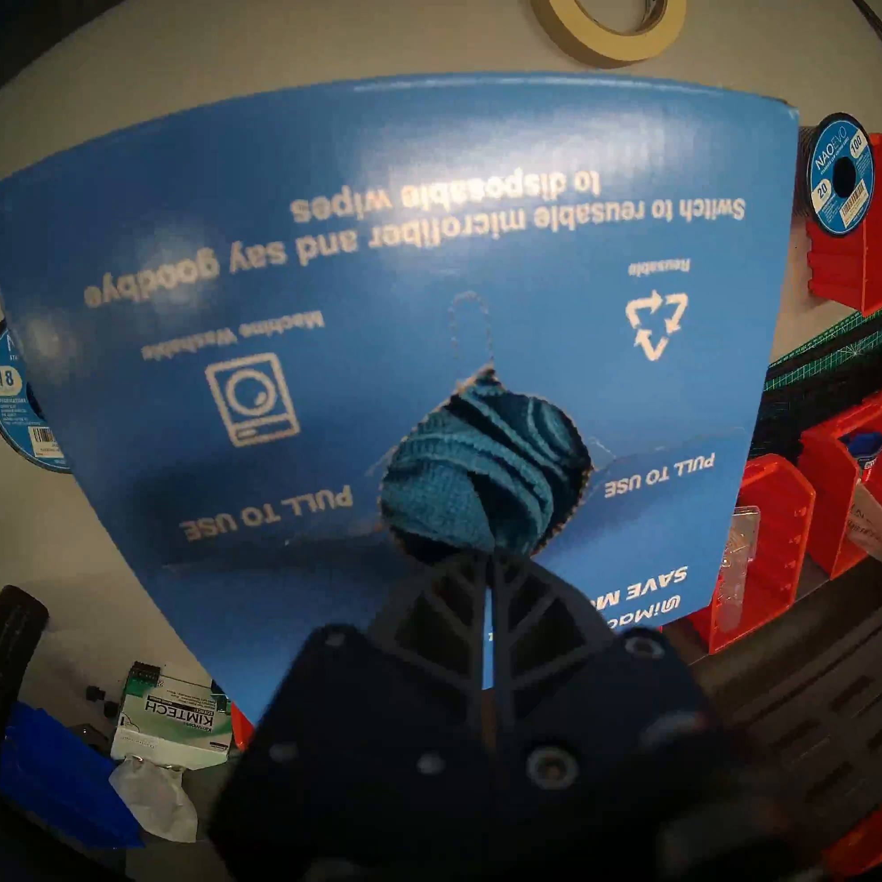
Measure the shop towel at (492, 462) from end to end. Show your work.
Actual size ≈ 4.2 cm
Edge pixels: (450, 548), (527, 395)
Size in pixels = √((527 − 450)² + (548 − 395)²) = 171 px
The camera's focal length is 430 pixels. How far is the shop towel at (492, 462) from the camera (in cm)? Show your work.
Depth = focal length × actual size ÷ size in pixels = 430 × 4.2 ÷ 171 = 10.6 cm
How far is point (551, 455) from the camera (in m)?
0.11
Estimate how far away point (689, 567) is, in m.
0.15
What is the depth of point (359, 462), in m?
0.09
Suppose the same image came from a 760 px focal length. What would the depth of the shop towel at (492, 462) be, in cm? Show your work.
Depth = focal length × actual size ÷ size in pixels = 760 × 4.2 ÷ 171 = 18.7 cm
